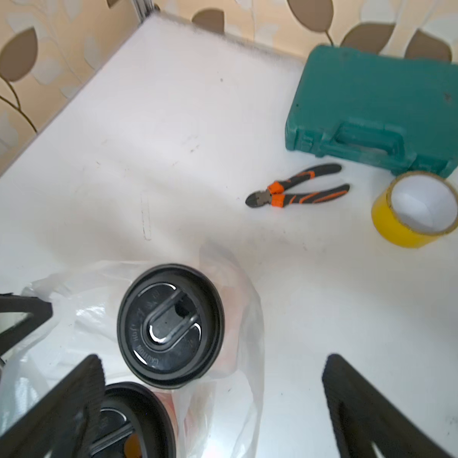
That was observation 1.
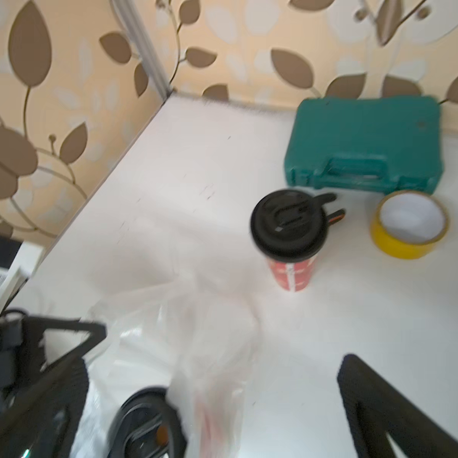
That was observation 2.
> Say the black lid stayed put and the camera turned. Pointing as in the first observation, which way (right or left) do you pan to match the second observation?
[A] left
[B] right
[A] left
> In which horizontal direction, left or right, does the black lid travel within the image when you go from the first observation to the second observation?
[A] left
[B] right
[B] right
